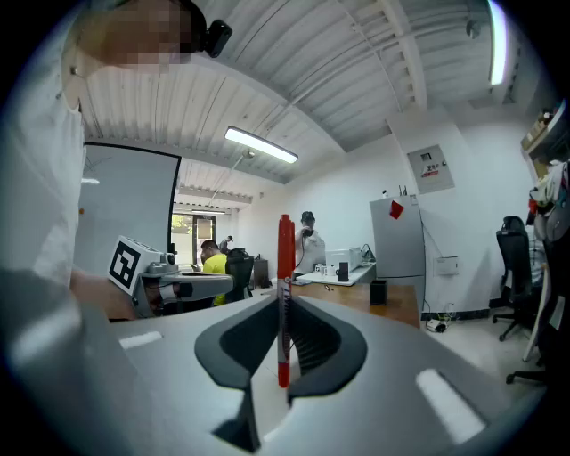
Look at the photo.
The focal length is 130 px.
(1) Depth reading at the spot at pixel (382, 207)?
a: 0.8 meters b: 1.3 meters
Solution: b
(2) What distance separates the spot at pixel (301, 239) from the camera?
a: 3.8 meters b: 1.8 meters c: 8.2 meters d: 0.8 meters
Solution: b
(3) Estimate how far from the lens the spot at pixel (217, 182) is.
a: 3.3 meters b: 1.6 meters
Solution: a
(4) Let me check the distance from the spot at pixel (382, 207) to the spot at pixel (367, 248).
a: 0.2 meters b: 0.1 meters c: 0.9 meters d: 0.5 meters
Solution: c
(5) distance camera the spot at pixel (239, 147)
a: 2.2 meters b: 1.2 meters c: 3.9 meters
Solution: a
